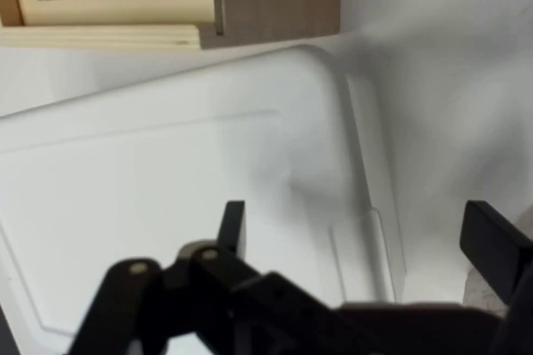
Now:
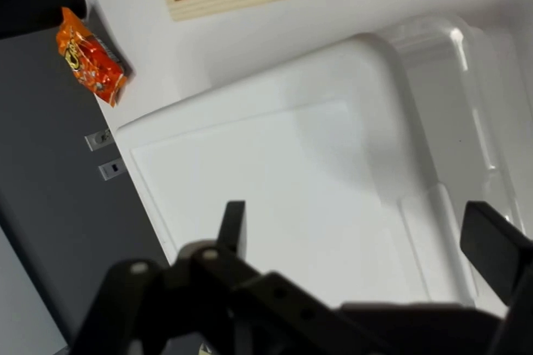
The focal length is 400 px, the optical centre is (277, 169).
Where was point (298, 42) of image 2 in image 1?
[152, 77]
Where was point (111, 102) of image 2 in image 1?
out of view
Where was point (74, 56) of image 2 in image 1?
out of view
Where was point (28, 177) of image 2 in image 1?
out of view
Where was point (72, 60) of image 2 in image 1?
out of view
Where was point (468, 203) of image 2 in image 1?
on the gripper
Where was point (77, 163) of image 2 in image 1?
out of view
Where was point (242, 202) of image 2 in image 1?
on the gripper
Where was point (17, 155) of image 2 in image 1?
out of view
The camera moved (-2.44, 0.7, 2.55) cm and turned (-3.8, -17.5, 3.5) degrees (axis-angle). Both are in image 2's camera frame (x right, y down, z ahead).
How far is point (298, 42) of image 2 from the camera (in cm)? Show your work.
Match in image 1: (152, 77)
Lens distortion: small
Without the rotation = (152, 77) rotated by (3.8, 17.5, -3.5) degrees = (271, 58)
Parallax in x = 271 - 298 = -27 px
Pixels from centre = 271 - 277 = -6 px
Depth = (focal length · move right - pixels from centre · move ahead) / parallax = (400 · (-2.44) - (-6) · 2.55) / (-27) = (-976 - (-15.3)) / (-27) = -960.7 / (-27) = 35.6 cm
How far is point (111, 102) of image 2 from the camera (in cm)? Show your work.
Match in image 1: out of view, so can't triangulate
Depth by eye ≈ 66.7 cm
